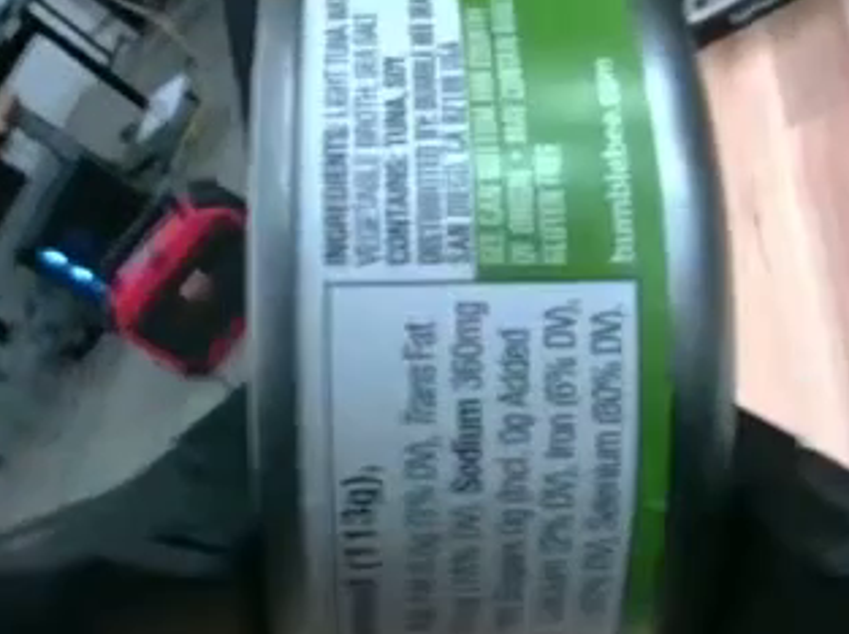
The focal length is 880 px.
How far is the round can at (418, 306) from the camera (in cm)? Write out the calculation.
Actual size ≈ 3.6 cm
Edge pixels: (250, 310), (725, 300)
Size in the image = √((725 - 250)² + (310 - 300)²) = 475 px
Distance = focal length · actual size / size in the image = 880 · 3.6 / 475 = 6.7 cm
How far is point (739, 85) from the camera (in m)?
0.517
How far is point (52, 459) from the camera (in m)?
3.350
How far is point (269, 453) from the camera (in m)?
0.066
